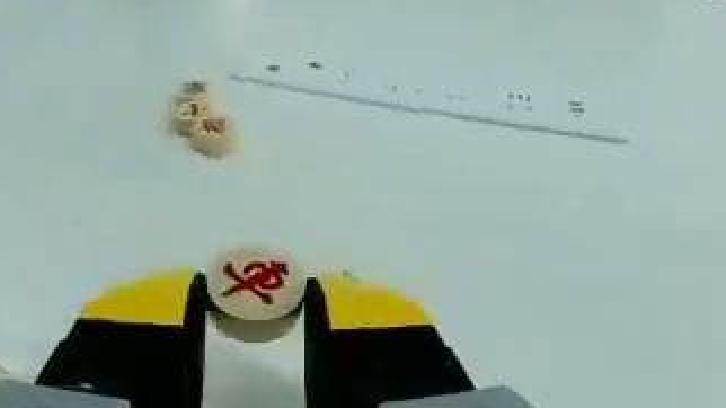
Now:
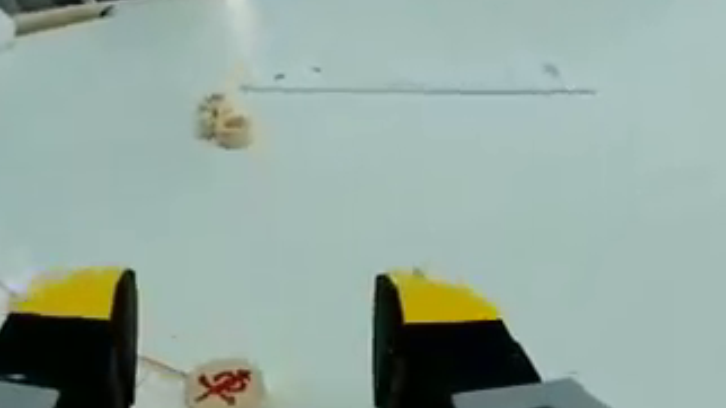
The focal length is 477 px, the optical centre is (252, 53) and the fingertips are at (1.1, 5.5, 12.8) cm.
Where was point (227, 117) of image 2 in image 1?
[207, 116]
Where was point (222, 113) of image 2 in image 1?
[201, 110]
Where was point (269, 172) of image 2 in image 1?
[249, 194]
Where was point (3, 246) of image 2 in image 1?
out of view
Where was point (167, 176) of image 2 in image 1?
[130, 178]
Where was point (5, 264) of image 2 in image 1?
out of view
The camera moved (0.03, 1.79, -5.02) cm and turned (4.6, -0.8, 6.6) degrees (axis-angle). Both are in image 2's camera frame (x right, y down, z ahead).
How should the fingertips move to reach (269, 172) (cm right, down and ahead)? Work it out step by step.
In image 1: (249, 194)
Lens distortion: small
With the camera's turn undone = (249, 194) rotated by (-4.6, 0.8, -6.6) degrees = (275, 236)
Shift in y = 236 - 172 = 64 px
Pixels from centre = 236 - 53 = 183 px
Depth = (focal length × move down - pixels from centre × move ahead) / shift = (477 × 1.79 - 183 × (-5.02)) / 64 = (853.83 - (-918.66)) / 64 = 1772.49 / 64 = 27.7 cm
Right of the camera ≈ 1.0 cm
Down from the camera ≈ 7.1 cm
Offset = (right, down, depth) - fingertips = (1.0, 7.1, 27.7) - (1.1, 5.5, 12.8) = (-0.1, 1.6, 14.9) cm
Between the fingers? no
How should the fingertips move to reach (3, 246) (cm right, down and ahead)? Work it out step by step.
In image 1: out of view, so can't triangulate
Depth by eye ≈ 22.9 cm
Right of the camera ≈ -14.2 cm
Down from the camera ≈ 11.0 cm
Offset = (right, down, depth) - fingertips = (-14.2, 11.0, 22.9) - (1.1, 5.5, 12.8) = (-15.3, 5.5, 10.1) cm
Between the fingers? no
